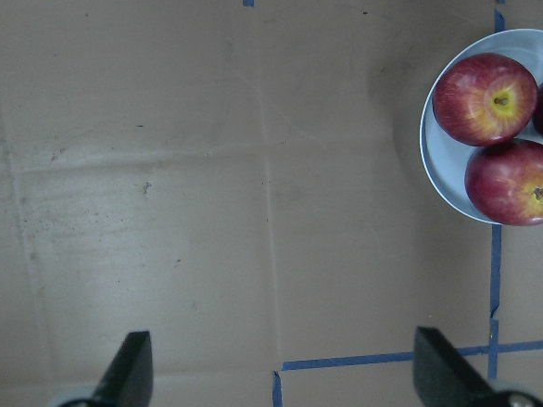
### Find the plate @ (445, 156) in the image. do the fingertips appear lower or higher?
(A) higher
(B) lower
(B) lower

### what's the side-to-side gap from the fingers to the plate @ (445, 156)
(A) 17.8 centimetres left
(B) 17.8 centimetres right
(B) 17.8 centimetres right

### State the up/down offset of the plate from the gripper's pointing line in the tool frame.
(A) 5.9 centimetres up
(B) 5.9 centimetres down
(A) 5.9 centimetres up

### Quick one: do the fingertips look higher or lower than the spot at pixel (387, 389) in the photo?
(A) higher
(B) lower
(A) higher

